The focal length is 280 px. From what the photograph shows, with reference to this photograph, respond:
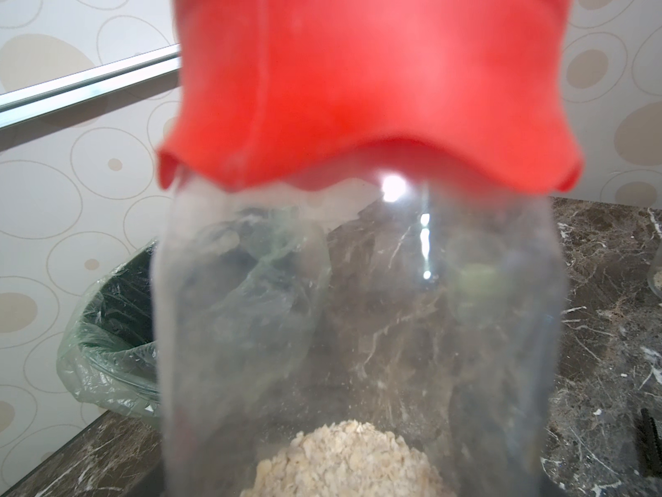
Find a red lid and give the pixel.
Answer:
[359,86]

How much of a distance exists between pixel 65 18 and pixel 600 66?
83.8 centimetres

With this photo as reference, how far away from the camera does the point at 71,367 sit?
0.216 m

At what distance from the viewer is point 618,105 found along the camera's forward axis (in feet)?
1.547

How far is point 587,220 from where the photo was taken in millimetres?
482

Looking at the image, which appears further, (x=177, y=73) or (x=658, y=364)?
(x=177, y=73)

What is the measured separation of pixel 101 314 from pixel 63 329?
0.322 m

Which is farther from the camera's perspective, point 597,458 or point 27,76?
point 27,76

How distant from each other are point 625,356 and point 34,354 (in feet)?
2.721

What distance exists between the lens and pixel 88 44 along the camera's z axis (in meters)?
0.414

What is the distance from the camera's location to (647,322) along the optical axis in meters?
0.328

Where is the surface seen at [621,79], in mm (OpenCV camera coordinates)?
(503, -273, 453)

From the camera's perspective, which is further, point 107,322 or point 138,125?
point 138,125

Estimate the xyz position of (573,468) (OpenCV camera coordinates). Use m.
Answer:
(0.235, 0.199, 0.257)

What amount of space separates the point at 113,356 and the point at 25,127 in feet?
1.317

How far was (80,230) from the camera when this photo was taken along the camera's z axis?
462mm

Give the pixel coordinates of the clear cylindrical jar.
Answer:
(359, 322)

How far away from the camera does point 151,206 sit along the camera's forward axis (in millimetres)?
515

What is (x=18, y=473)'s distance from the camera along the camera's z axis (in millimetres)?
479
